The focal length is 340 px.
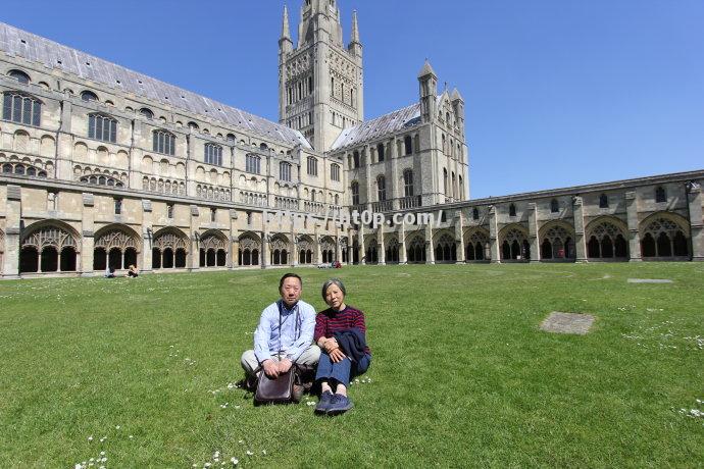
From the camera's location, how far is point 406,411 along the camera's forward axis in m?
3.99

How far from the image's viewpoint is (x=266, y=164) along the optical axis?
51.3 m

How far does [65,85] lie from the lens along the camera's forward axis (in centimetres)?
3850

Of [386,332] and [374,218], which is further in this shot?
[374,218]

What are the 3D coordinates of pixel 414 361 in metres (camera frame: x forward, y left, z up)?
(5.61, -1.02, -2.07)

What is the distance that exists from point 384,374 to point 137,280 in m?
21.5

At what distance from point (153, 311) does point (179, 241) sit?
83.4 feet

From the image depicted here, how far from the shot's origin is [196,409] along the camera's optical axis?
4152 millimetres

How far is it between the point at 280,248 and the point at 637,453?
40905 millimetres

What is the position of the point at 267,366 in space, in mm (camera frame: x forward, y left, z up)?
(4363, 1066, -1674)

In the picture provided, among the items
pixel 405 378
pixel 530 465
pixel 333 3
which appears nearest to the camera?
pixel 530 465

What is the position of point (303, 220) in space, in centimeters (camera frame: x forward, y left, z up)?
(4581, 645, 183)

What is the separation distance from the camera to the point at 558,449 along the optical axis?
10.5 ft

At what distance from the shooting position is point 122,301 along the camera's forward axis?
12.6 m

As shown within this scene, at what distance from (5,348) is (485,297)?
476 inches

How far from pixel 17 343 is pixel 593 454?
975cm

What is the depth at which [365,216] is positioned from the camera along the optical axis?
54.9 meters

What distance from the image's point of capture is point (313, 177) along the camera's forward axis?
58594mm

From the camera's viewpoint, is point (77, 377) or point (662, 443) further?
point (77, 377)

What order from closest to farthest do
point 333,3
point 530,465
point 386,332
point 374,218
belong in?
point 530,465, point 386,332, point 374,218, point 333,3

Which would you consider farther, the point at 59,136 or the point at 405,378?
the point at 59,136

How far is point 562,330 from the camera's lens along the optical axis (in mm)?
7207

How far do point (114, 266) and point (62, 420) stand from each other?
104ft
